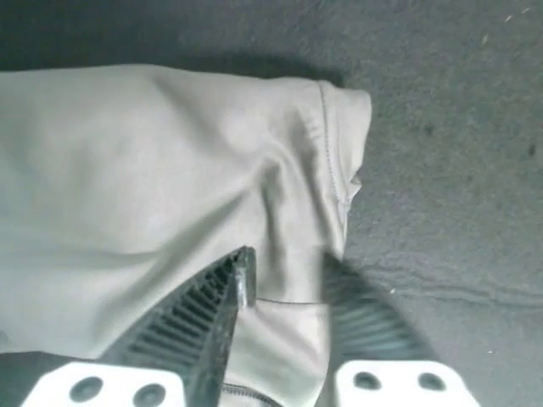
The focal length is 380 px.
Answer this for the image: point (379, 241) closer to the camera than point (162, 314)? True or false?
False.

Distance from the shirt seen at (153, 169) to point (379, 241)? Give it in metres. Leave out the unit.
0.142

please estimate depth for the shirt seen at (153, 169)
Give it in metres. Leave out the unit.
0.164

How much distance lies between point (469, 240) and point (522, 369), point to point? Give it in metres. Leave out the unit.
0.109

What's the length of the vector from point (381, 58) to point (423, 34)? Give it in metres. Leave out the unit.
0.026

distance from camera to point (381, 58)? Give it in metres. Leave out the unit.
0.212

